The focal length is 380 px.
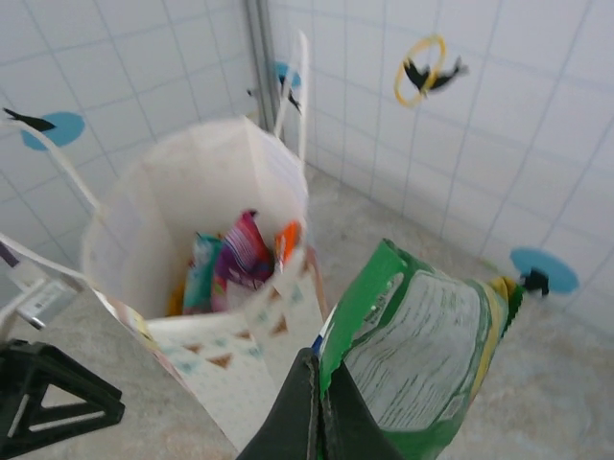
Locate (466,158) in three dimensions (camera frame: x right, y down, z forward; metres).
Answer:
(0.214, -0.099, 0.512)

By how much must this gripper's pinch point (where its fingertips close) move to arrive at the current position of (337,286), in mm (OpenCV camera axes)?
(37, 46, 453)

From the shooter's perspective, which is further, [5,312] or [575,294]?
[575,294]

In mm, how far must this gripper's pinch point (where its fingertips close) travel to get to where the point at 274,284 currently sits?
128

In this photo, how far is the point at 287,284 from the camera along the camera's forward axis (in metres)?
0.23

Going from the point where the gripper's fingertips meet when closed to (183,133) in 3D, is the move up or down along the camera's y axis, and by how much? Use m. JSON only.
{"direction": "up", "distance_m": 0.128}

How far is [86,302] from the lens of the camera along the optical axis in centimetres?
55.6

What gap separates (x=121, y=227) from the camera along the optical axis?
31.2 cm

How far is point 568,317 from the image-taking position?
48.8cm

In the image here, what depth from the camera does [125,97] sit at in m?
0.59

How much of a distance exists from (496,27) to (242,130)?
0.29m

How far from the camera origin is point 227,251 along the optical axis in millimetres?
361

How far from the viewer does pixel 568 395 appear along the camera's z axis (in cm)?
41.9

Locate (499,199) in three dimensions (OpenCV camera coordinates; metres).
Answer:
(0.256, -0.042, 0.506)

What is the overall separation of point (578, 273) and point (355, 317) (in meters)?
0.51

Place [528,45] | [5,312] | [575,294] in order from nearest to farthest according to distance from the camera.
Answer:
[5,312], [528,45], [575,294]

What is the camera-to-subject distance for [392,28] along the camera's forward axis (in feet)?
1.62

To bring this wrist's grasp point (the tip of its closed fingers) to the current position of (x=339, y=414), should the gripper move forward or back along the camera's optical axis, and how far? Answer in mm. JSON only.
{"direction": "back", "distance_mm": 33}

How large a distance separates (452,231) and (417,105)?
8.10 inches

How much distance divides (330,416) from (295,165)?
272mm

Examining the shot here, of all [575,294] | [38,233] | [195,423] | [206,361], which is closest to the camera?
[206,361]

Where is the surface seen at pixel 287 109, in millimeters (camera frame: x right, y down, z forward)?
(-48, -247, 766)

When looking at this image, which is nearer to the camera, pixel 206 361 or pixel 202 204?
pixel 206 361

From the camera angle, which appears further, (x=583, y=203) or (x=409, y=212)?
(x=409, y=212)

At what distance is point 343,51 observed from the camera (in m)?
0.58

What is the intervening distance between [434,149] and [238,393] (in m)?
0.43

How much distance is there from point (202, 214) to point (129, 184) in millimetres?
103
